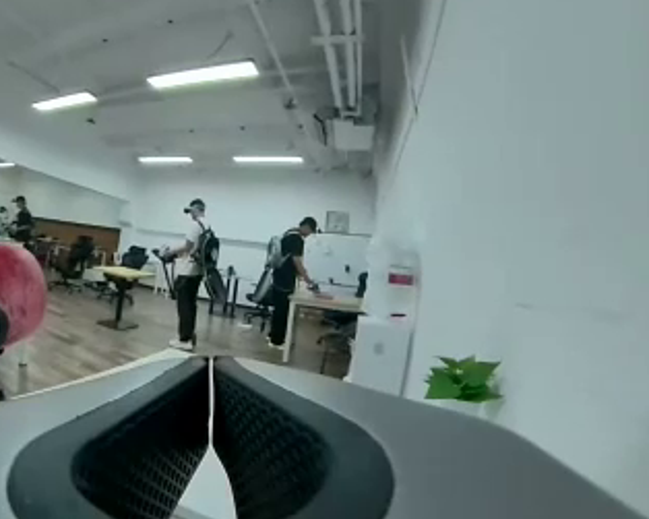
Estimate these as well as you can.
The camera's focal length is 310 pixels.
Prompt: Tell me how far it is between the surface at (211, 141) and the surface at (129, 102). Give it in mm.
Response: Approximately 1642 millimetres.

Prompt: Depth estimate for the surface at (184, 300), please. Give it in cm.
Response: Its depth is about 343.4 centimetres.

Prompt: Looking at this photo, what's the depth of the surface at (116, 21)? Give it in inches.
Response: Depth: 89.5 inches.

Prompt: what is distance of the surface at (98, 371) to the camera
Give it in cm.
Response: I'd estimate 210.5 centimetres.

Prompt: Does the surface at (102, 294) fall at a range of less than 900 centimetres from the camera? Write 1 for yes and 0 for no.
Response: 1

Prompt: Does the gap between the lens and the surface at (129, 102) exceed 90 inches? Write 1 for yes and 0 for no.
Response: 1

